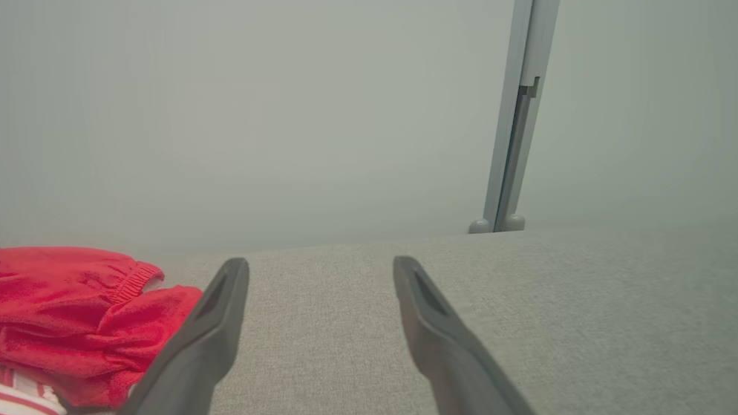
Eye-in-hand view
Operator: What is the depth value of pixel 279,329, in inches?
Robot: Somewhere near 11.3 in.
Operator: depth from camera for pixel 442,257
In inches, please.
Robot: It's roughly 15.7 in from the lens.
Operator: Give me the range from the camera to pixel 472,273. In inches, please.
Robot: 14.4 in.
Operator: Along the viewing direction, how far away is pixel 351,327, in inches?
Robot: I'd estimate 11.4 in.
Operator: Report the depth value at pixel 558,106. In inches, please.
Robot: It's 28.1 in away.
